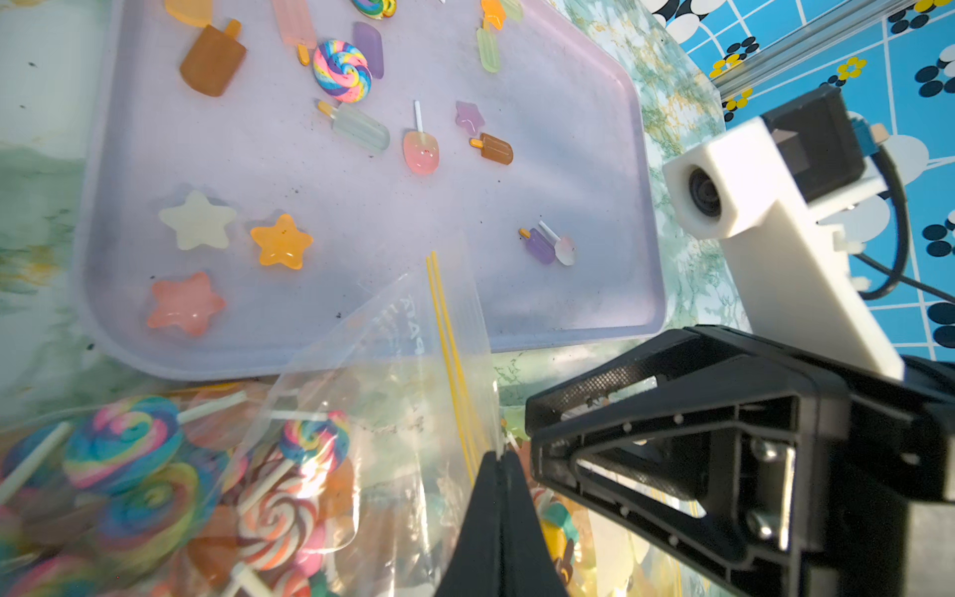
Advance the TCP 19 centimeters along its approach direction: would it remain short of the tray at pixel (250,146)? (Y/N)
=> N
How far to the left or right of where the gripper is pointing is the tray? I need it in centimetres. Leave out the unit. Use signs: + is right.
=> -10.7
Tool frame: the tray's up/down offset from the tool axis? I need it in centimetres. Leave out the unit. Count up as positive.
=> 7.1
